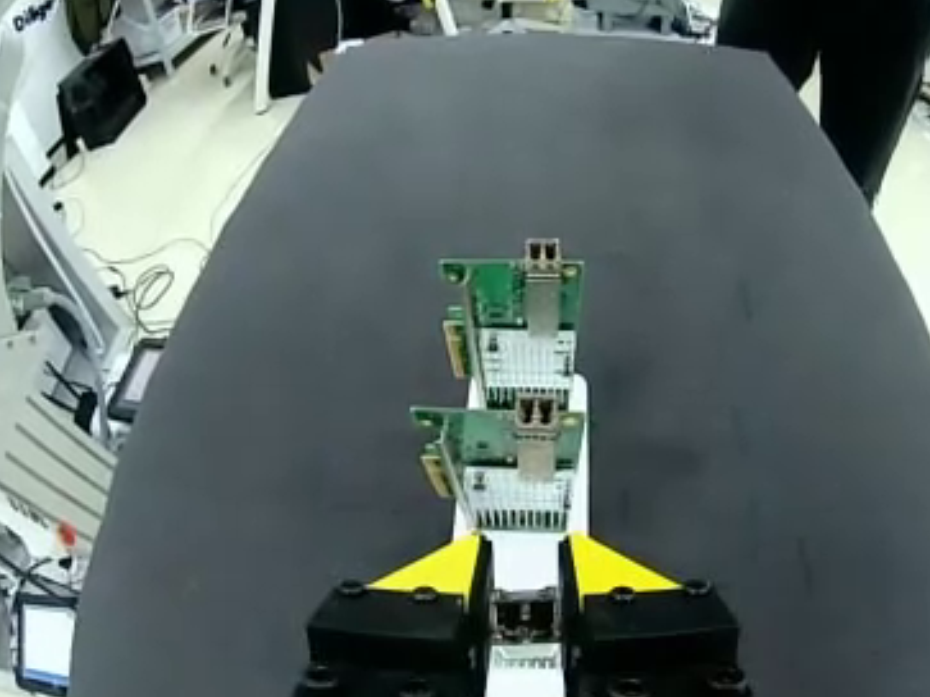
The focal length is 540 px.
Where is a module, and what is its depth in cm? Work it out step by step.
Pixel: (513, 329)
Opposite edges: (444, 327), (577, 321)
Size in the image = sqrt((577 - 444)^2 + (327 - 321)^2) = 133 px
Physical size: about 6.7 cm
Depth = focal length * physical size / size in the image = 540 * 6.7 / 133 = 27.2 cm
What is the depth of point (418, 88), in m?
0.62
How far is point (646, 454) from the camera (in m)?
0.34
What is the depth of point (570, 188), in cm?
49.4
